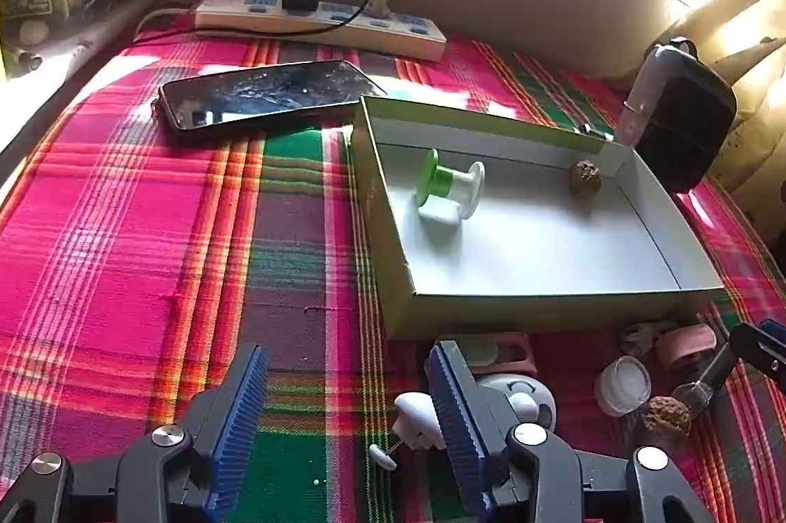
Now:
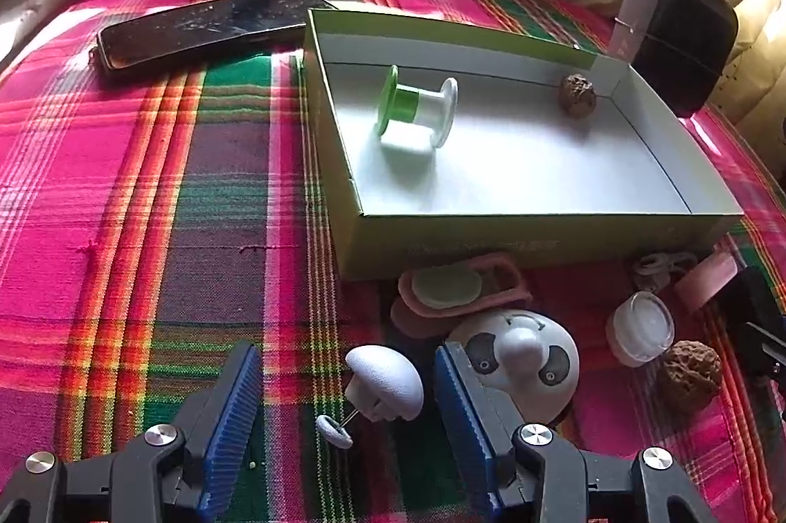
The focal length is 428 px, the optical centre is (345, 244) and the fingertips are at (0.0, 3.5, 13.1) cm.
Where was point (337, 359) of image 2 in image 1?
[384, 402]
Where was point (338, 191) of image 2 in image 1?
[390, 268]
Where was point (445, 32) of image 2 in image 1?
[477, 121]
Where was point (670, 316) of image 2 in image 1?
[648, 376]
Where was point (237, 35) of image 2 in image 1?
[292, 108]
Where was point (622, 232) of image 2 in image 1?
[612, 308]
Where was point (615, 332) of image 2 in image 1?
[602, 389]
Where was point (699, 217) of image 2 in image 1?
[683, 293]
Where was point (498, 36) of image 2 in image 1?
[521, 125]
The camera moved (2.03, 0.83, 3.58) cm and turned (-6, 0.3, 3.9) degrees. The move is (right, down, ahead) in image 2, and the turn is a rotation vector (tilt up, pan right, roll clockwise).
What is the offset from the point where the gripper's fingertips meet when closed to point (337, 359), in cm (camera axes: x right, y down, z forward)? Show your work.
Same point in image 1: (384, 402)
Lens distortion: small
Corrected for the turn = (384, 402) rotated by (6, -0.3, -3.9) degrees = (389, 350)
Disparity in x = 389 - 337 = 52 px
Pixels from centre = 389 - 345 = 44 px
Depth = (focal length * move right - pixels from centre * move ahead) / disparity = (428 * 2.03 - 44 * 3.58) / 52 = (868.84 - 157.52) / 52 = 711.32 / 52 = 13.7 cm
Right of the camera = (x - centre x) * depth / focal length = (337 - 345) * 13.7 / 428 = -0.3 cm
Down from the camera = (y - centre y) * depth / focal length = (359 - 244) * 13.7 / 428 = 3.7 cm
From the fingertips = (right, down, depth) - fingertips = (-0.3, 3.7, 13.7) - (0.0, 3.5, 13.1) = (-0.3, 0.2, 0.6) cm
Between the fingers? maybe
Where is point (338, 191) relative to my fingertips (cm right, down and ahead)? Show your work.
Same point in image 1: (390, 268)
Lens distortion: small
Corrected for the turn = (390, 268) rotated by (6, -0.3, -3.9) degrees = (388, 220)
Disparity in x = 388 - 338 = 50 px
Pixels from centre = 388 - 345 = 43 px
Depth = (focal length * move right - pixels from centre * move ahead) / disparity = (428 * 2.03 - 43 * 3.58) / 50 = (868.84 - 153.94) / 50 = 714.9 / 50 = 14.3 cm
Right of the camera = (x - centre x) * depth / focal length = (338 - 345) * 14.3 / 428 = -0.2 cm
Down from the camera = (y - centre y) * depth / focal length = (191 - 244) * 14.3 / 428 = -1.8 cm
From the fingertips = (right, down, depth) - fingertips = (-0.2, -1.8, 14.3) - (0.0, 3.5, 13.1) = (-0.2, -5.3, 1.2) cm
Between the fingers? no
